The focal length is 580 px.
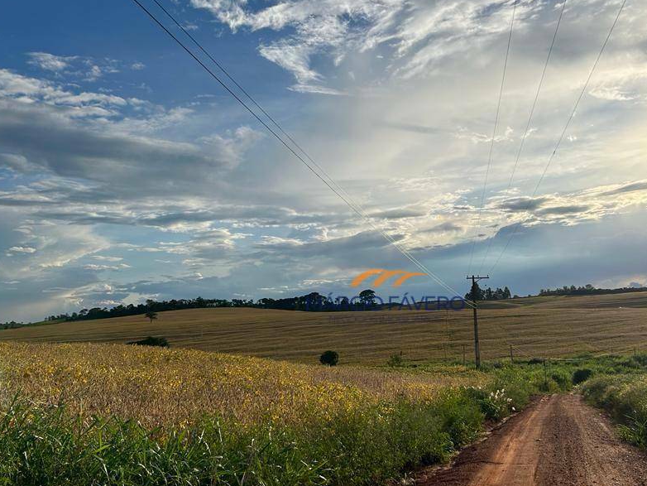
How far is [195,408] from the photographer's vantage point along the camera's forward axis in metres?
9.37

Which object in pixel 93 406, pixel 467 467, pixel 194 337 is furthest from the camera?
pixel 194 337

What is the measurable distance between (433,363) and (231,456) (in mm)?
49422

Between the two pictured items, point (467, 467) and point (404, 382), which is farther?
point (404, 382)

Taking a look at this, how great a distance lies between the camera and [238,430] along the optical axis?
781cm

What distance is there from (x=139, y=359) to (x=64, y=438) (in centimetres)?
1232

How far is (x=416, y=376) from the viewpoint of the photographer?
91.1 ft

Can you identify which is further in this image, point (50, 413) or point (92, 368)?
point (92, 368)

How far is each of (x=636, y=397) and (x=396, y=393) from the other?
7397mm

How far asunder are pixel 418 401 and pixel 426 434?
3350mm

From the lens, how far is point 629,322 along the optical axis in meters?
74.9

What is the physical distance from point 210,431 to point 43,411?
195cm

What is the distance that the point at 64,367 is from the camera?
1227cm

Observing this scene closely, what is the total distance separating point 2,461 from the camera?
5.07m

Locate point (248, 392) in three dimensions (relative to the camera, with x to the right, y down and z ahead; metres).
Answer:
(-1.59, 3.20, 12.32)

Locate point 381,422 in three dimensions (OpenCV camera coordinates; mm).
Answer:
(1038, 3196, 10062)

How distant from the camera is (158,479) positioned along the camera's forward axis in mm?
5701

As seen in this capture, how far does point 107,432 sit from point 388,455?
169 inches

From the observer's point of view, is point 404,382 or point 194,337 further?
point 194,337

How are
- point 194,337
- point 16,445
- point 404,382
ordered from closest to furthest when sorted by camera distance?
1. point 16,445
2. point 404,382
3. point 194,337

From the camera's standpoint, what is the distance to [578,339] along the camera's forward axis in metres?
66.0

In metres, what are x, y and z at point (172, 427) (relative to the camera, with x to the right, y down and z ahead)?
(-1.88, 2.31, 7.24)

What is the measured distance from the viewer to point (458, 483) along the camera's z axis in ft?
28.6
